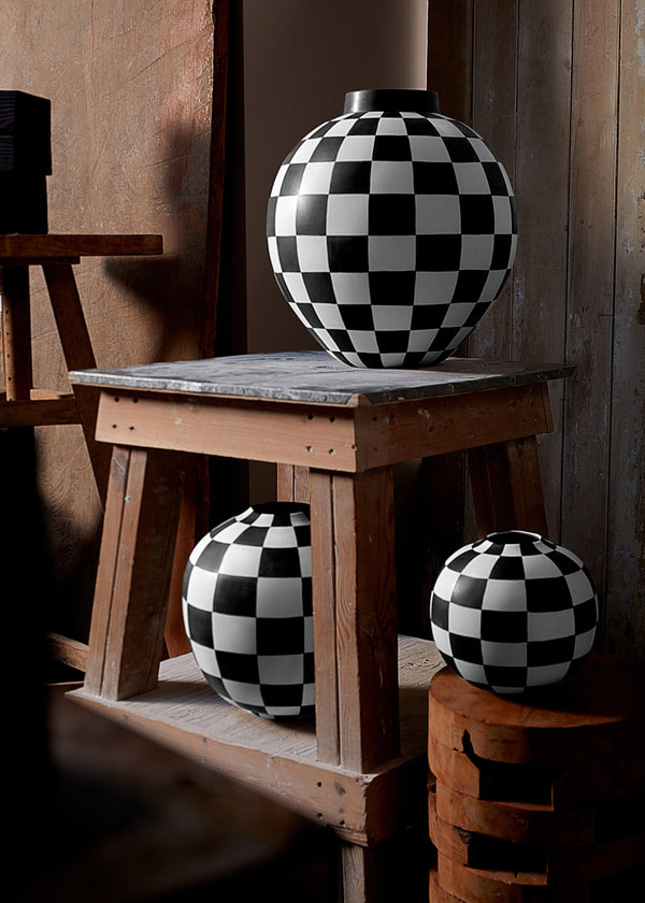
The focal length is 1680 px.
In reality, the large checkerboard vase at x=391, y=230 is 1 foot wide.
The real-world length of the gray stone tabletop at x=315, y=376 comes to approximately 2 feet.
